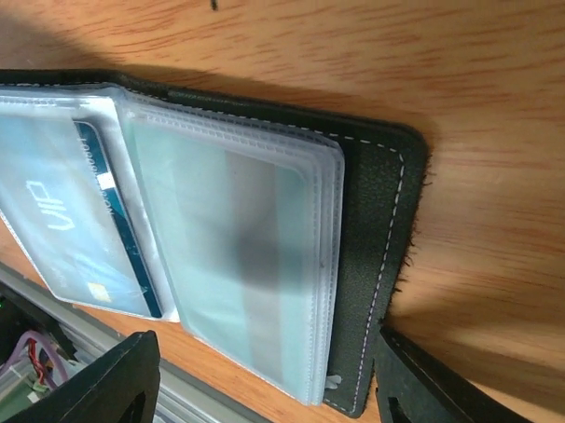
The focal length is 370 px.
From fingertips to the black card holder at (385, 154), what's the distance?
58 millimeters
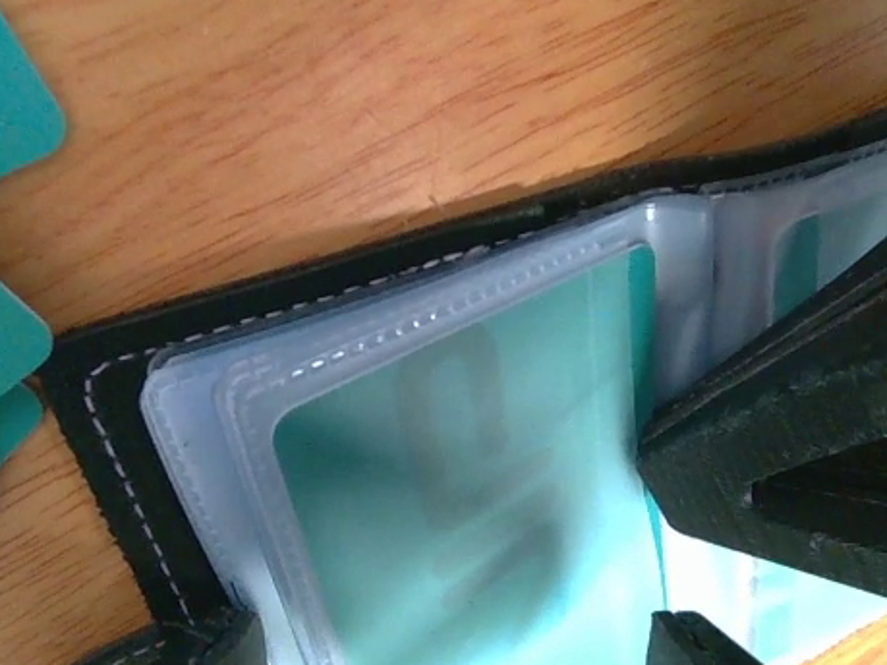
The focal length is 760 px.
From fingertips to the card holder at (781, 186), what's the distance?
71 millimeters
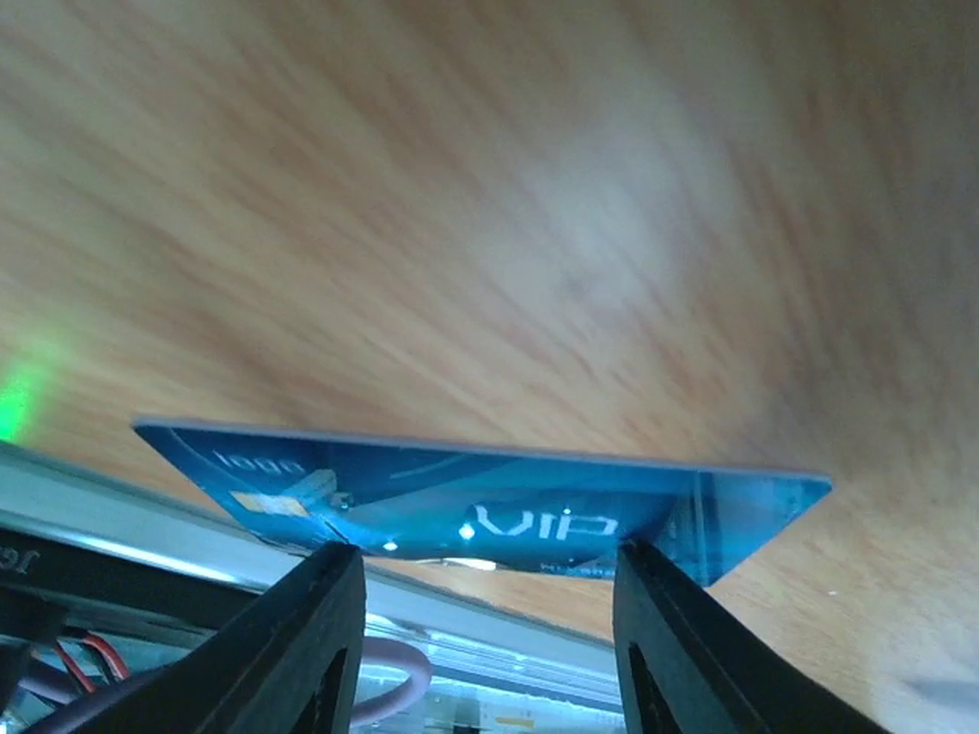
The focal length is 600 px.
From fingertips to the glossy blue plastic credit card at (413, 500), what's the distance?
18 millimeters
